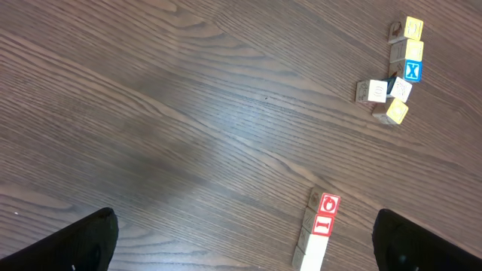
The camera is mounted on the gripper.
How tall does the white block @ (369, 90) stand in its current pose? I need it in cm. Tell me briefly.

Its top is 3.1cm up.

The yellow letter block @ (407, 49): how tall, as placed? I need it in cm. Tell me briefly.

It's 3.2cm tall.

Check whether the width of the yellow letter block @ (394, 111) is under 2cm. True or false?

false

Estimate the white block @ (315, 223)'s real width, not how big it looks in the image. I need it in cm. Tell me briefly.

2.9cm or so.

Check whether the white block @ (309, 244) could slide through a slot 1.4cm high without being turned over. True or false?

false

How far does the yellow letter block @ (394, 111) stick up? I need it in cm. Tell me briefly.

It stands 3.1cm high.

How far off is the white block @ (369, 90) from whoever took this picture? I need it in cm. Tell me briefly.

Close to 34.9cm.

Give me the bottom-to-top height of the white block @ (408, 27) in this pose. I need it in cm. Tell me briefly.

Its top is 3.1cm up.

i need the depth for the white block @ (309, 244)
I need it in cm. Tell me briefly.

It's about 34.2cm away.

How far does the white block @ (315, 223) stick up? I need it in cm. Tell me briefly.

I'd say 3.0cm.

